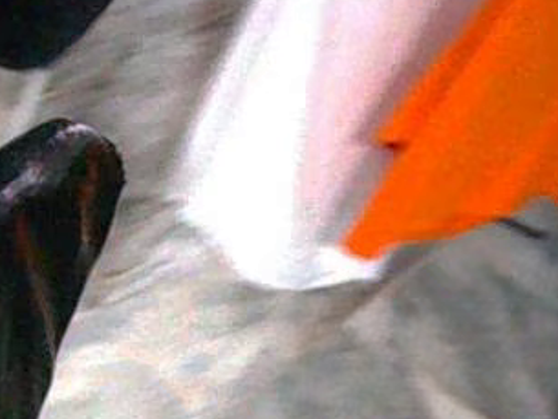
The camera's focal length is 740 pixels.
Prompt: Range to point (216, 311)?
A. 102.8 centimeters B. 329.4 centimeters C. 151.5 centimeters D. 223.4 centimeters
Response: A

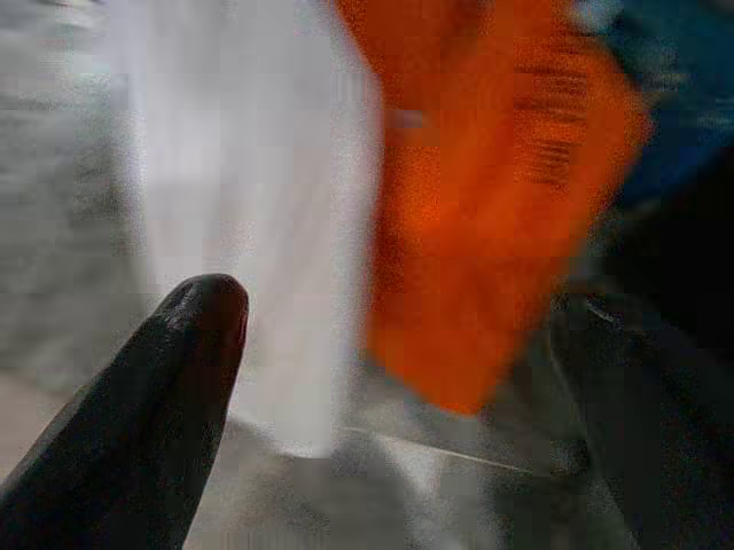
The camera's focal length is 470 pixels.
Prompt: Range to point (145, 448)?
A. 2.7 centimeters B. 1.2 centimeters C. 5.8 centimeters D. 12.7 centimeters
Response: C

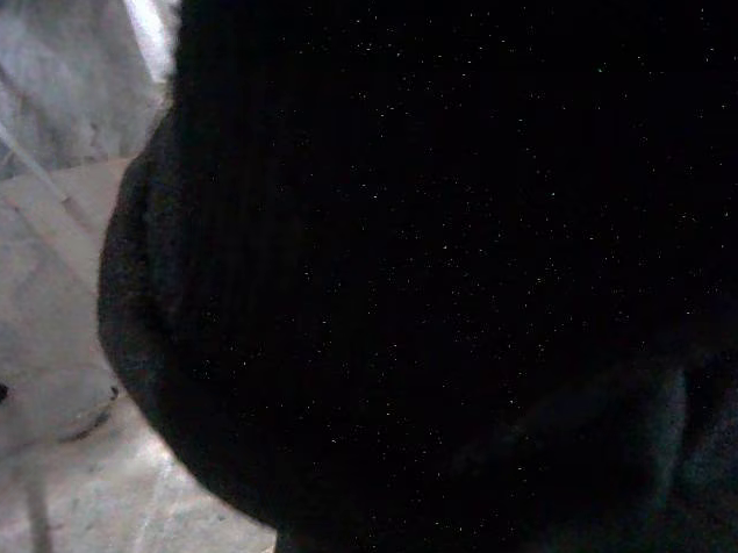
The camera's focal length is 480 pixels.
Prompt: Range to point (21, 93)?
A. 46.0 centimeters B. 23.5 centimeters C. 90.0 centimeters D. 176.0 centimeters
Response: C

